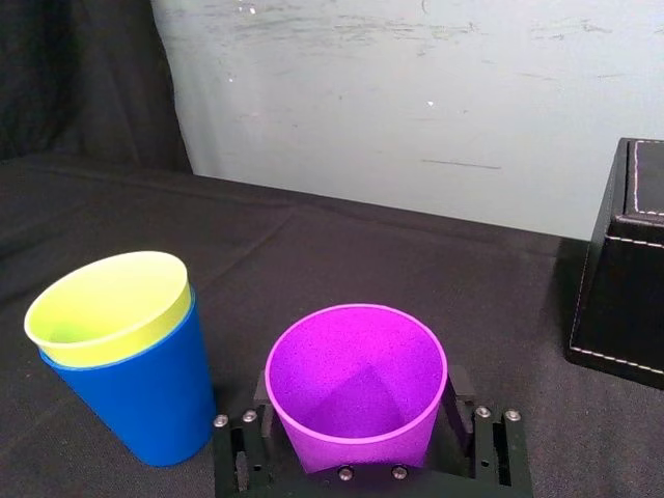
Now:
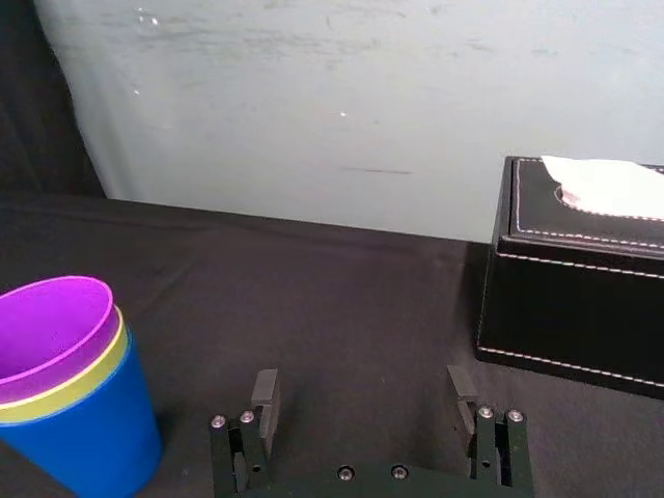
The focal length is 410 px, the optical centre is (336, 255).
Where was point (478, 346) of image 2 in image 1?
[571, 346]
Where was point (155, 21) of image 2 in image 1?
[252, 10]
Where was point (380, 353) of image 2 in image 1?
[454, 342]
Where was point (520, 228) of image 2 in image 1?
[638, 209]
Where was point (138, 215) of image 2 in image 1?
[222, 191]
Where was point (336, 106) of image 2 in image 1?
[424, 94]
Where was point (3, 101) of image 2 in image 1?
[117, 86]
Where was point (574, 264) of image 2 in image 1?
out of view
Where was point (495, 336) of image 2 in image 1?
[594, 337]
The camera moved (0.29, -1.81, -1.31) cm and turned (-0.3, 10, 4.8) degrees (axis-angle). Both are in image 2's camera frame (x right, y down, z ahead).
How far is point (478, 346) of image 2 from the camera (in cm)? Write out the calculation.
Match in image 1: (571, 346)
Lens distortion: small
Corrected for the turn = (571, 346) rotated by (0.3, -10, -4.8) degrees = (490, 321)
Disparity in y = 321 - 346 = -25 px
Pixels from centre = 321 - 255 = 66 px
Depth = (focal length * move down - pixels from centre * move ahead) / disparity = (410 * (-1.81) - 66 * (-1.31)) / (-25) = (-742.1 - (-86.46)) / (-25) = -655.64 / (-25) = 26.2 cm
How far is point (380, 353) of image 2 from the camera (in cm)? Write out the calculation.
Match in image 1: (454, 342)
Lens distortion: small
Corrected for the turn = (454, 342) rotated by (0.3, -10, -4.8) degrees = (386, 330)
Disparity in y = 330 - 353 = -23 px
Pixels from centre = 330 - 255 = 75 px
Depth = (focal length * move down - pixels from centre * move ahead) / disparity = (410 * (-1.81) - 75 * (-1.31)) / (-23) = (-742.1 - (-98.25)) / (-23) = -643.85 / (-23) = 28.0 cm
